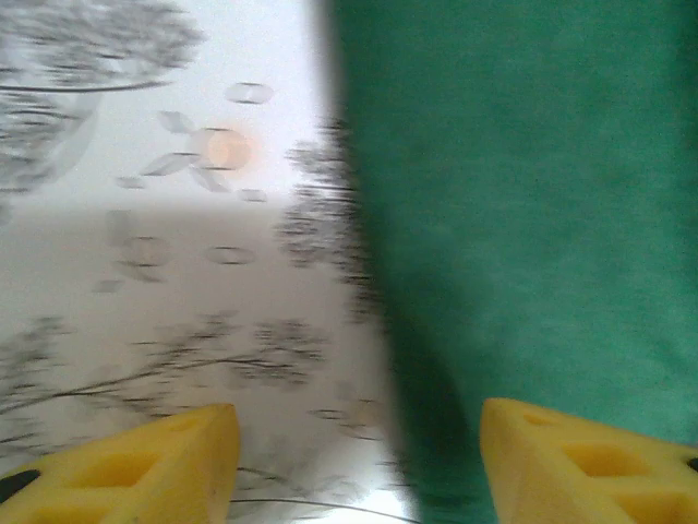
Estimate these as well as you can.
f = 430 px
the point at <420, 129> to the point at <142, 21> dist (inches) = 2.4
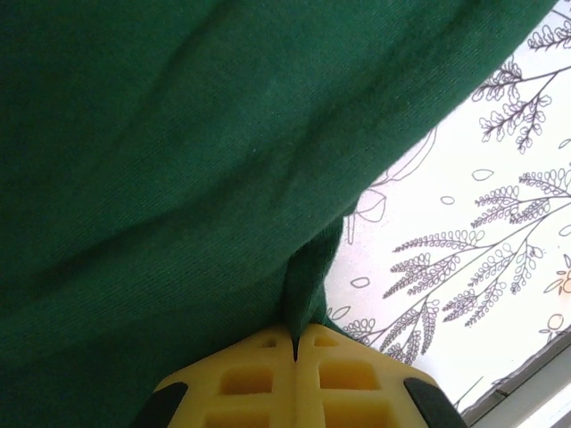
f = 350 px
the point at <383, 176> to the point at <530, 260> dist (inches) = 2.3
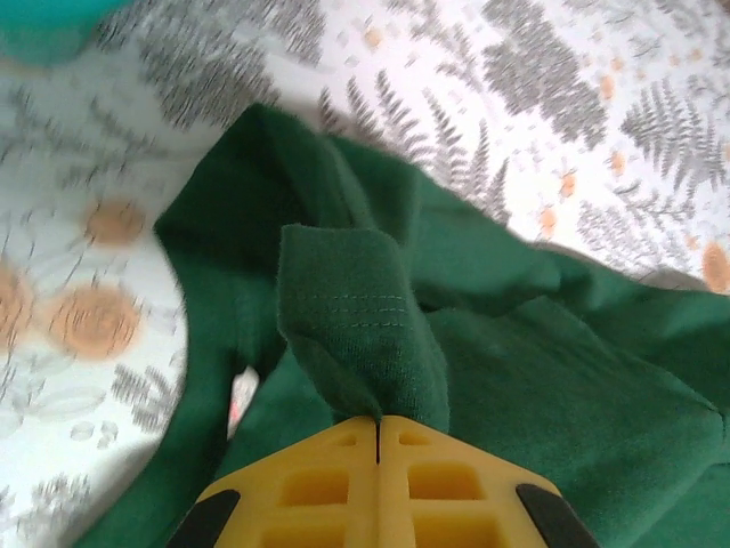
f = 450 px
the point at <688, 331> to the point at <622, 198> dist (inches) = 4.2
